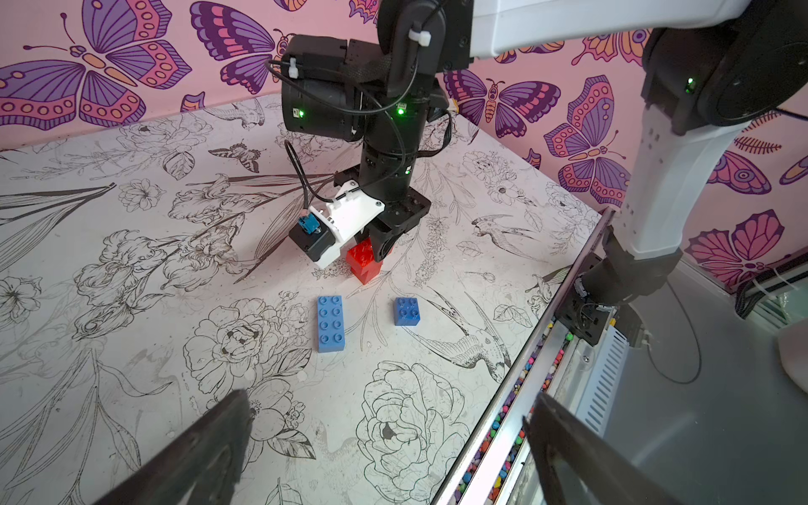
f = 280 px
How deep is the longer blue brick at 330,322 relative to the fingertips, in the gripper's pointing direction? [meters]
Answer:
That'd be 0.215 meters.
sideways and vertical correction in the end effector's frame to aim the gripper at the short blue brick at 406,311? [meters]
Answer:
Move 0.020 meters right and 0.160 meters down.
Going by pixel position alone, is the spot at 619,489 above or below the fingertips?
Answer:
The spot at 619,489 appears below the fingertips in the camera image.
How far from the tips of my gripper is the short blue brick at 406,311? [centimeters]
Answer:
I estimate 29.3 centimeters.
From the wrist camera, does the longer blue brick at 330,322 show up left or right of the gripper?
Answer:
I'm going with left.
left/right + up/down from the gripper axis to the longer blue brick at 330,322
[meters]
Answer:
Move 0.077 meters left and 0.153 meters down.
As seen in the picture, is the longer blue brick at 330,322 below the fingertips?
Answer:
No.
